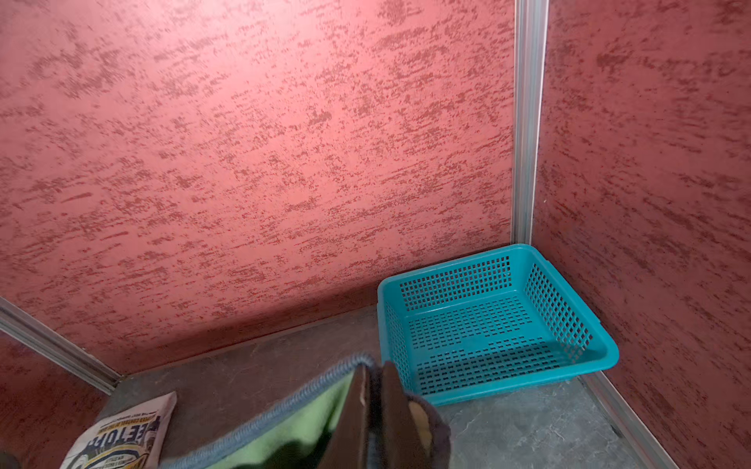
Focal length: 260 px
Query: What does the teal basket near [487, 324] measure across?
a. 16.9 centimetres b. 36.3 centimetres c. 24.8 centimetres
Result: b
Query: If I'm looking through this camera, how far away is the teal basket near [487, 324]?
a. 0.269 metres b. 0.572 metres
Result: b
